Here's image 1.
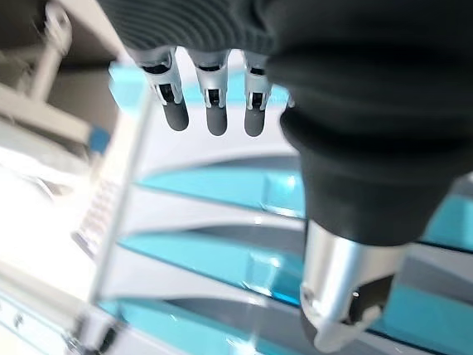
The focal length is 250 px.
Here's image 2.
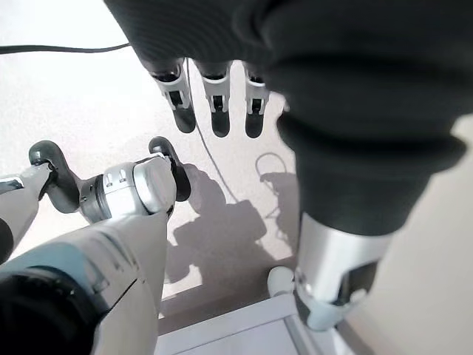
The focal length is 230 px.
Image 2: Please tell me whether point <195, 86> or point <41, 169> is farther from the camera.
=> Point <195, 86>
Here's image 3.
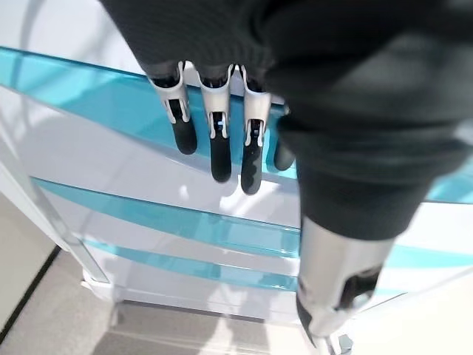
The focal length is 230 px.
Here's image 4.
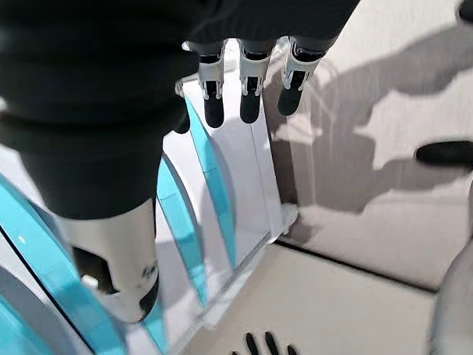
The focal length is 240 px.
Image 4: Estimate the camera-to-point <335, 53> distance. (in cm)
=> 64.1 cm
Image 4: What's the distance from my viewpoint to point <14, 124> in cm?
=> 4.5 cm
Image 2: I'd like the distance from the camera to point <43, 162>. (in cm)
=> 53.6 cm
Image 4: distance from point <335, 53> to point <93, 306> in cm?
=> 76.7 cm
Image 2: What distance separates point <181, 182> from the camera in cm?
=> 64.2 cm
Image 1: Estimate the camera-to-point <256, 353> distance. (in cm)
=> 18.3 cm
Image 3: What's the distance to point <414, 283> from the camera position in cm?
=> 27.3 cm
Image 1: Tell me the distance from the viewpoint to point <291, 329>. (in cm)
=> 17.7 cm
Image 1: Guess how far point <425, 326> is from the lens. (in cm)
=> 14.8 cm
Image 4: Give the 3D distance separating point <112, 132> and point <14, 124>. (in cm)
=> 1.6 cm
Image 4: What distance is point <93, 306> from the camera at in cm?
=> 38.1 cm
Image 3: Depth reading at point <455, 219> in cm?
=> 18.1 cm
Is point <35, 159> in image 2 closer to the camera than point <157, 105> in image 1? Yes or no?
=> No
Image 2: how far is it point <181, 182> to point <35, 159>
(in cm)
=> 33.6 cm
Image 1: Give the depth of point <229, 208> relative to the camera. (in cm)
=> 22.4 cm
